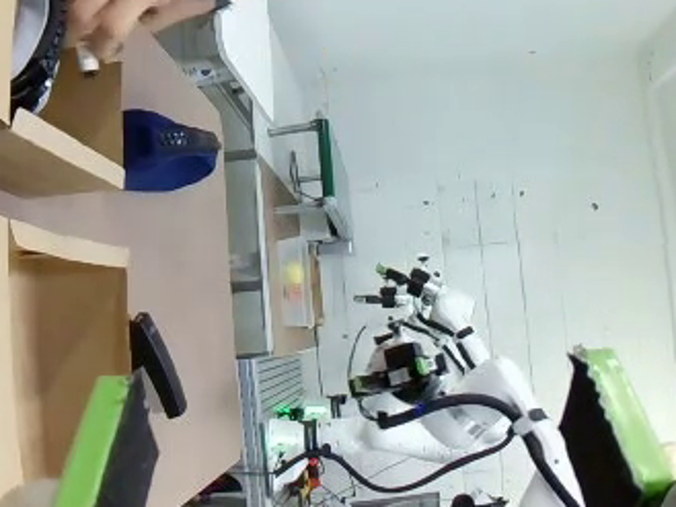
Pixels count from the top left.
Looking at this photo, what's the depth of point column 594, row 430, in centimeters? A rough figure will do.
That's 12 cm.
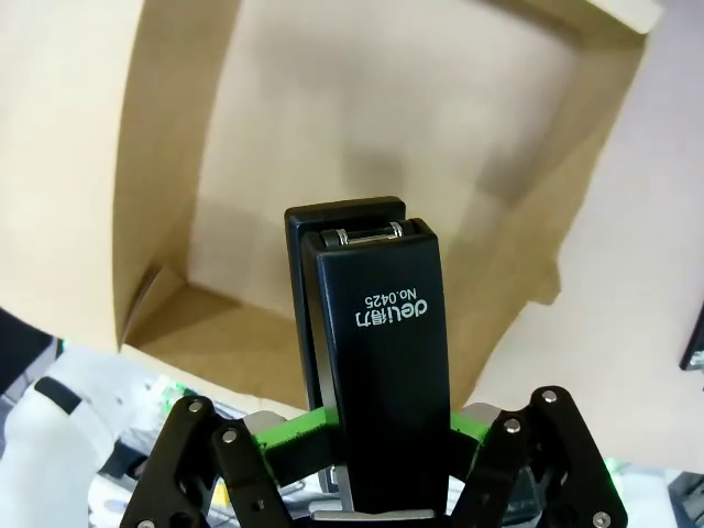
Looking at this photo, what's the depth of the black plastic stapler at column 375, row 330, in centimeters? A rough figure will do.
That's 10 cm.
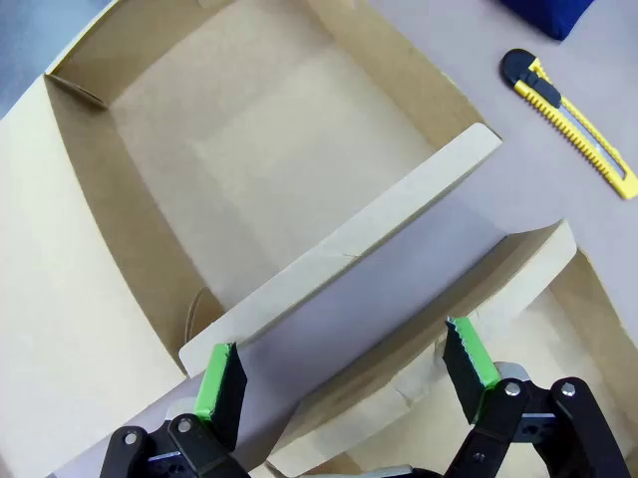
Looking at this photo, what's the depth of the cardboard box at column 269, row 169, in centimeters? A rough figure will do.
That's 25 cm.
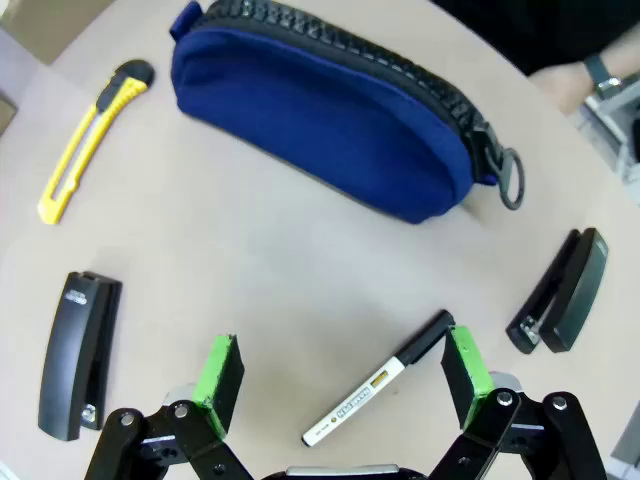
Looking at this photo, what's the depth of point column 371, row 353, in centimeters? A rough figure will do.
That's 25 cm.
